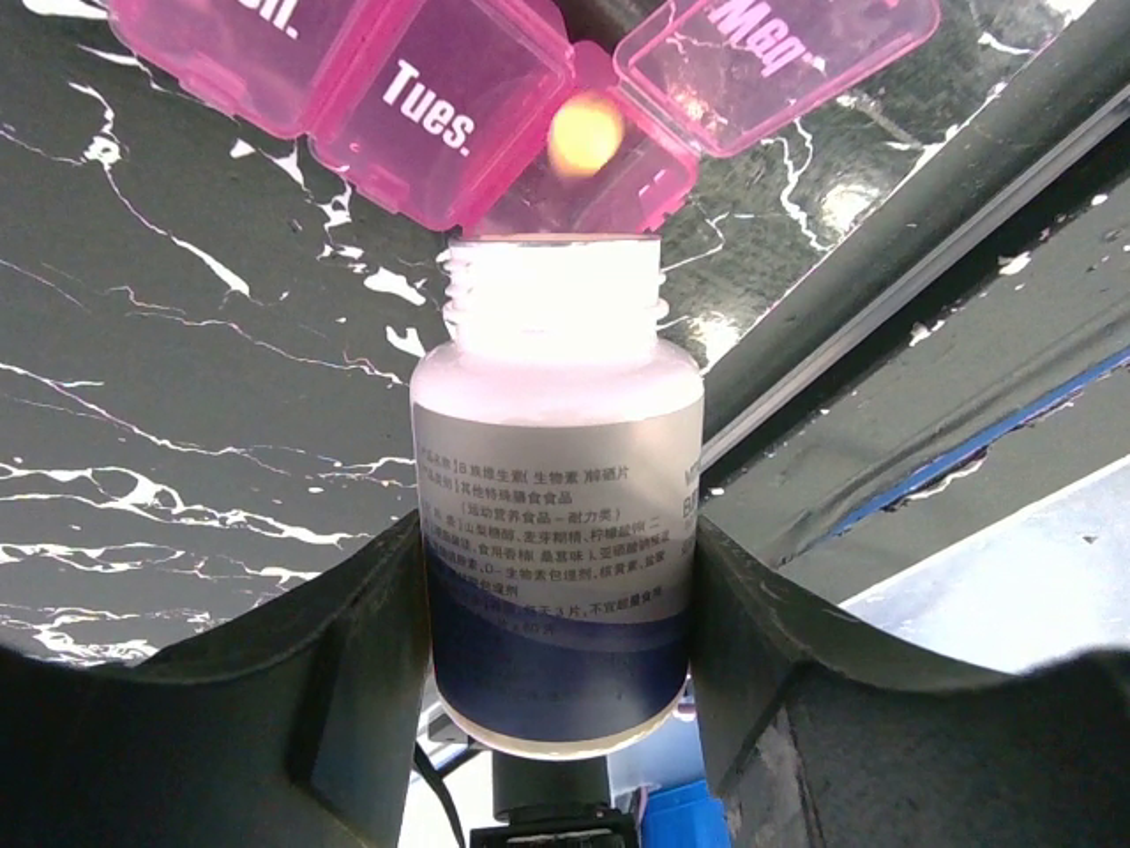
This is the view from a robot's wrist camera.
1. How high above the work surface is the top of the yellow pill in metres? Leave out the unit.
0.023
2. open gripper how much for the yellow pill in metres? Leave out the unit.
0.014
